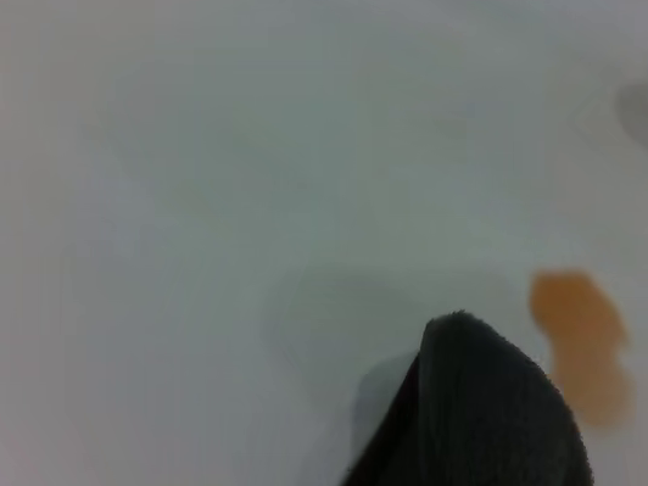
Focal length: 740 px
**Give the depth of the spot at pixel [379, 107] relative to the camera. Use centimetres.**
34.7

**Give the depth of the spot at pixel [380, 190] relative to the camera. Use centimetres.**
31.1

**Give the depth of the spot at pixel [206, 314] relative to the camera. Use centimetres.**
25.5

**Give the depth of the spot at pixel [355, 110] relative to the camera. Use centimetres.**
34.3

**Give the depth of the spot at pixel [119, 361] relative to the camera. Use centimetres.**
23.8

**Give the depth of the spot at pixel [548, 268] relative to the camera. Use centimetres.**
29.8

